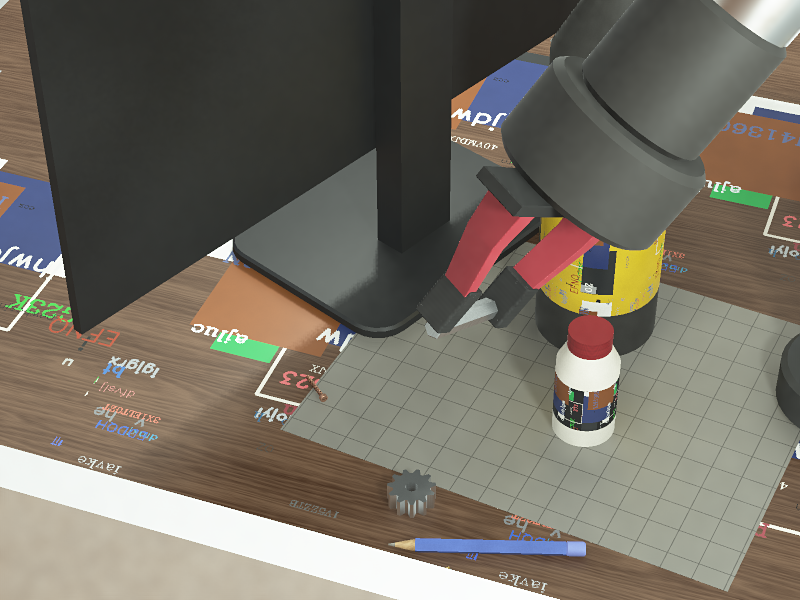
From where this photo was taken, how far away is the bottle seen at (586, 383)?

1.19 meters.

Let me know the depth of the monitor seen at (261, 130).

1.22 meters.

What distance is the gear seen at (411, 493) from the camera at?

1.18 meters.

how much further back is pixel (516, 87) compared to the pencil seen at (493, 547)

0.41 meters.

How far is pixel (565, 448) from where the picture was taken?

1.23 meters.

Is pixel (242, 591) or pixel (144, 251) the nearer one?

Pixel (242, 591).

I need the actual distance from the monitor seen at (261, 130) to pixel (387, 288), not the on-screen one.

0.18 meters.

